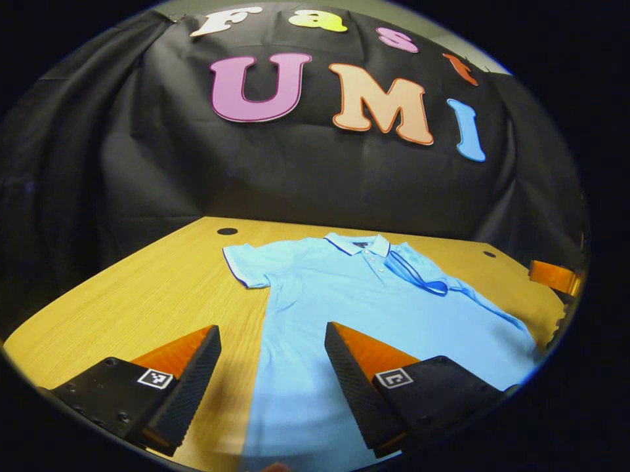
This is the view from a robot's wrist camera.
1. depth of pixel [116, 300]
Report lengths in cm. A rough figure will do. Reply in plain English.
Pixel [116, 300] lies at roughly 18 cm from the camera.
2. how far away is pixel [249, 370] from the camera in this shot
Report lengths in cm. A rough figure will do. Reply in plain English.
The camera is separated from pixel [249, 370] by 15 cm.
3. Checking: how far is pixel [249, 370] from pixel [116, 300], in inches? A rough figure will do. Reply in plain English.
Pixel [249, 370] and pixel [116, 300] sit about 9 in from each other.
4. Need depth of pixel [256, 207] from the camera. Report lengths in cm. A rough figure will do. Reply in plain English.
The distance between the lens and pixel [256, 207] is 61 cm.
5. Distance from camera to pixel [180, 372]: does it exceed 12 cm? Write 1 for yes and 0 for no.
0
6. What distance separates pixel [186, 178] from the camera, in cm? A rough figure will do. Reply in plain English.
The distance between the lens and pixel [186, 178] is 54 cm.
